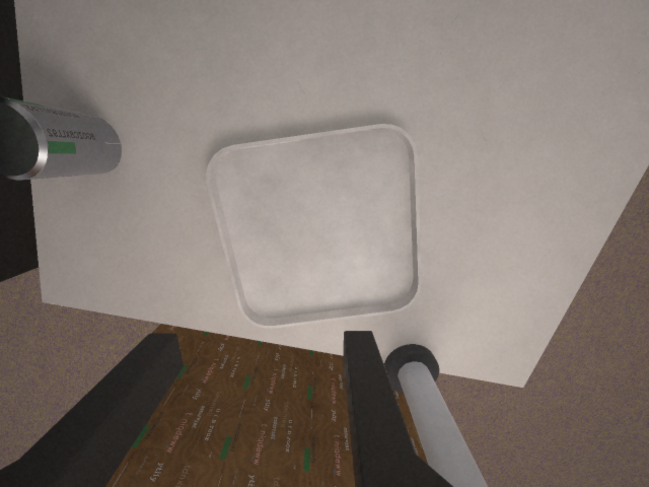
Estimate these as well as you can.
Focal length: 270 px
Ranking the can at pixel (54, 142) and the spot at (458, 77) by depth, the farther comes out as the spot at (458, 77).
From where the picture was taken, the spot at (486, 231) is about 40.2 centimeters away.
The direct distance between the spot at (486, 231) and the can at pixel (54, 142) works out to 52.8 centimeters.
The distance between the lens and the spot at (224, 113) is 34.7 centimeters.
As for the spot at (360, 286) and the spot at (289, 92), the farther away is the spot at (360, 286).
Judging by eye, the spot at (348, 45) is 32.7 centimeters from the camera.
From where the picture was taken, the spot at (451, 96) is about 34.6 centimeters away.
The real-world distance between the spot at (360, 286) and the spot at (348, 45) is approximately 32.2 centimeters.
